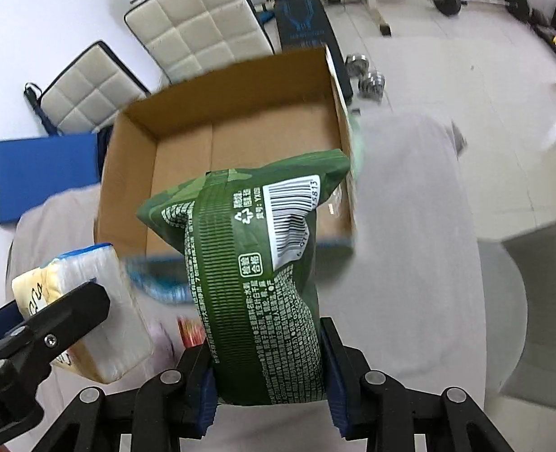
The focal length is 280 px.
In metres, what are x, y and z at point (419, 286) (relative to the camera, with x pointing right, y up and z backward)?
(0.173, -0.071, -0.304)

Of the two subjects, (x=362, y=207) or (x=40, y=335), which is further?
(x=362, y=207)

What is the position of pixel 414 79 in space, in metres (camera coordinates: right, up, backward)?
(0.703, 0.773, -1.171)

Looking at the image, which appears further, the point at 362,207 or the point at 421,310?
the point at 362,207

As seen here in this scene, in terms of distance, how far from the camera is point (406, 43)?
1252 mm

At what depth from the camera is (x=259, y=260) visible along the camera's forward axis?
77 millimetres

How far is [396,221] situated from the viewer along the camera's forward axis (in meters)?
0.333

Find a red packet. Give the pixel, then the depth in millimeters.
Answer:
[190,329], 352 millimeters

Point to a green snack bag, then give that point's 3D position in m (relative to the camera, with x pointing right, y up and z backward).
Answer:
(257, 281), at (-0.006, -0.016, -0.077)

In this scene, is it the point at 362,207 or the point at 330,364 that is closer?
the point at 330,364

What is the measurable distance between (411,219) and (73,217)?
0.669 meters

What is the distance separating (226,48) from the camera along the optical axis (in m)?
0.833

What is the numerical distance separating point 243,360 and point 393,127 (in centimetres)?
38.8

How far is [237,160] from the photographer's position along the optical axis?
16.28 inches

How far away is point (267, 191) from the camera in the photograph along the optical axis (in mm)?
83

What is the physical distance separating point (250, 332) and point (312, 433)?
31.4 cm

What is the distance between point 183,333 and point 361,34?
5.855ft

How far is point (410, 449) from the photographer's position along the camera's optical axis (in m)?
0.040

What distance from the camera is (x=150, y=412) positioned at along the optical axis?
2.06 inches
